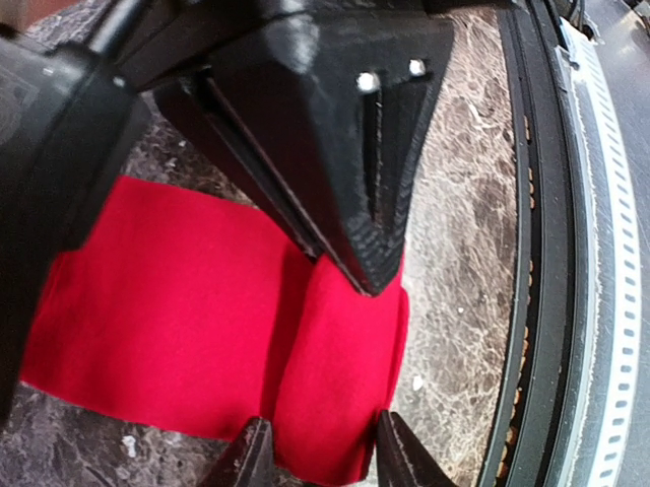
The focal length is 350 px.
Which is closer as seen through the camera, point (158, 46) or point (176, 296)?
point (158, 46)

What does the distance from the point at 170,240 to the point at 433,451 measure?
0.124 meters

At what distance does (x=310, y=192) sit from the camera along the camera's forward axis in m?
0.068

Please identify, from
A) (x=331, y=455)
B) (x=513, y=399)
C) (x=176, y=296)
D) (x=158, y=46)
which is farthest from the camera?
(x=513, y=399)

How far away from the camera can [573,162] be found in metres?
0.170

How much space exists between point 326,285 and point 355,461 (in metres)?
0.052

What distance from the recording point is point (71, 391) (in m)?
0.089

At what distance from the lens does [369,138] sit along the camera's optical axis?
0.090 m

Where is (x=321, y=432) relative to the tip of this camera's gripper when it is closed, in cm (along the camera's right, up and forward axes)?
(-0.1, 0.0, -0.4)

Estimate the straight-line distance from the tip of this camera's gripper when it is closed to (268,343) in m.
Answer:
0.032

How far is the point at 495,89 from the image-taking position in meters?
0.167

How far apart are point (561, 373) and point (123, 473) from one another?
0.194m

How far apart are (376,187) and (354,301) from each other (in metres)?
0.032

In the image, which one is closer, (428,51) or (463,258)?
(428,51)

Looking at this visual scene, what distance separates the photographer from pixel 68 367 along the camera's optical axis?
0.294ft

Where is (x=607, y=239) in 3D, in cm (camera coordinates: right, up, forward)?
(17.4, 0.3, 15.8)

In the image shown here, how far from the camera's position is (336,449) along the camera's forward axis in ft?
0.279

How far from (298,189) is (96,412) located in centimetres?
10.1

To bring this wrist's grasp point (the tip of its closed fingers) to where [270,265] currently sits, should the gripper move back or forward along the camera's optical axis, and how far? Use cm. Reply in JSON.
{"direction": "forward", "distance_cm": 2.4}

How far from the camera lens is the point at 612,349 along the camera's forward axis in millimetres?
142

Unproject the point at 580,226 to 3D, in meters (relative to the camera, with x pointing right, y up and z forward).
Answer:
(0.149, 0.010, 0.158)

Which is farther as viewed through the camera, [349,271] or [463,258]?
[463,258]

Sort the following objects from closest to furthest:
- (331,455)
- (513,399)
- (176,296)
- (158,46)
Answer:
(158,46), (331,455), (176,296), (513,399)

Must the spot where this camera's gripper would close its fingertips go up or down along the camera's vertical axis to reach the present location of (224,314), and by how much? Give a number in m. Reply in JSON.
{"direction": "up", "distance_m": 0.030}

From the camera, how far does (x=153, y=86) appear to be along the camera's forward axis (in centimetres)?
6.6

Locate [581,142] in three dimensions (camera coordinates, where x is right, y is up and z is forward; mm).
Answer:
(171, 66, 173)

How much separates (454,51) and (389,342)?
16.6 cm
